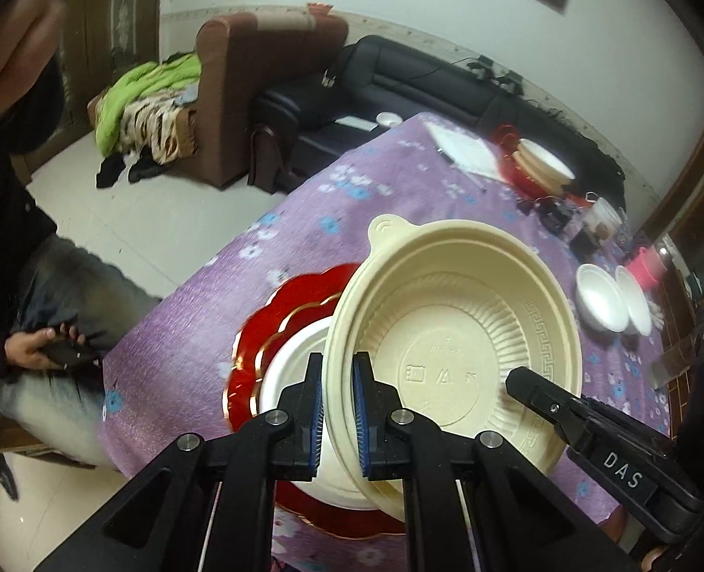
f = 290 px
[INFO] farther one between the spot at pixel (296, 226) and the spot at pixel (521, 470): spot at pixel (296, 226)
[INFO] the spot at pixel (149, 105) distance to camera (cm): 109.4
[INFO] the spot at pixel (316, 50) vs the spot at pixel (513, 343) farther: spot at pixel (316, 50)
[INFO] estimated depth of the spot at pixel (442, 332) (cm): 16.2
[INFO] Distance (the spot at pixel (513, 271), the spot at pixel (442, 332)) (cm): 5.6
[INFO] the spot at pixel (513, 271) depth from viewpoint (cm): 15.1
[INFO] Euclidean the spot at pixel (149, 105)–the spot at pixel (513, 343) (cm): 187.6
